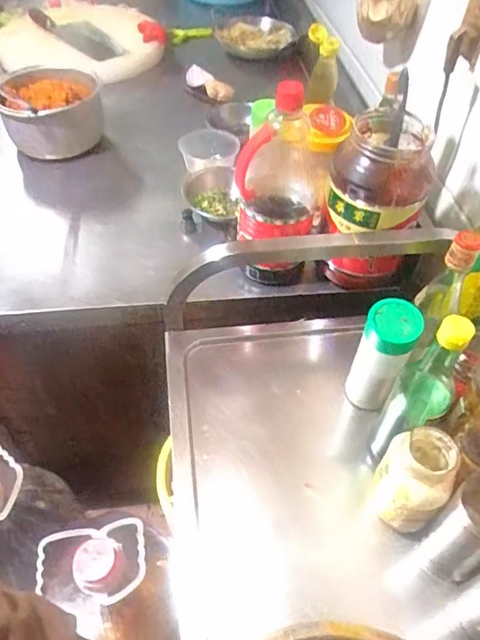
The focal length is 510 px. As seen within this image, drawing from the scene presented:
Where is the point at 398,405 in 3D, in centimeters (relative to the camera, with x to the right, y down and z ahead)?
(18.6, 10.0, 60.3)

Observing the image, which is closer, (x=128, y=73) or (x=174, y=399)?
(x=174, y=399)

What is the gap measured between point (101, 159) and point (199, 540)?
2.628 feet

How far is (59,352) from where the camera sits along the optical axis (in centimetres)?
84.0

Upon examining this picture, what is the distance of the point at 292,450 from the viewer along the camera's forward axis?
88.3 cm

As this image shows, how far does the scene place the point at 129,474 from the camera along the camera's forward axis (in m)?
1.182

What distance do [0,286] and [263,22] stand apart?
1.191 m

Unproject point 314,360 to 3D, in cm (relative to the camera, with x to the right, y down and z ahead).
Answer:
(12.0, 6.4, 82.3)

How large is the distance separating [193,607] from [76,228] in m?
0.801

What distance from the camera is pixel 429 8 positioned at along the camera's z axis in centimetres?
92.8

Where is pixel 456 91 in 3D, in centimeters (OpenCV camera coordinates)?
(33.1, -34.9, 78.4)

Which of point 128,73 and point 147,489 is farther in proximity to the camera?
point 128,73

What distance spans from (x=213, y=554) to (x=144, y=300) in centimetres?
60.3

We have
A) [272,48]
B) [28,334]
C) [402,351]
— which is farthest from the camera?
[272,48]

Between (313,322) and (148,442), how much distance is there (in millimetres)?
519

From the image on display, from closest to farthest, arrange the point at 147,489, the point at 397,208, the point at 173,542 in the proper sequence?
the point at 397,208
the point at 173,542
the point at 147,489

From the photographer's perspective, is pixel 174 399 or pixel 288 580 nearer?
pixel 174 399

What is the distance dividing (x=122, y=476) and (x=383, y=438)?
2.424ft

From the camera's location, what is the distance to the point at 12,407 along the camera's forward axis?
0.932 metres

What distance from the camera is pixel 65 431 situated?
3.371 ft

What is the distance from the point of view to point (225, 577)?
3.502 feet

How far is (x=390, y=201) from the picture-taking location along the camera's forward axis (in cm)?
68.7

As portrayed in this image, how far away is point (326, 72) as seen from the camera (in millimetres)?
889
